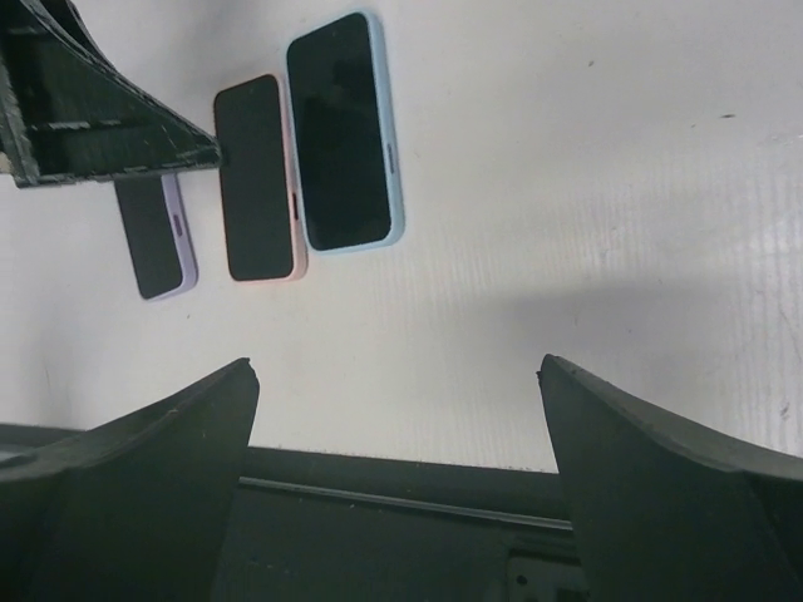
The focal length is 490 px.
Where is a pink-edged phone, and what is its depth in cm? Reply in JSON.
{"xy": [266, 250], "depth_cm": 36.0}
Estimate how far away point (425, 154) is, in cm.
30.3
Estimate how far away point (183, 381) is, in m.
0.44
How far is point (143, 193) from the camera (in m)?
0.42
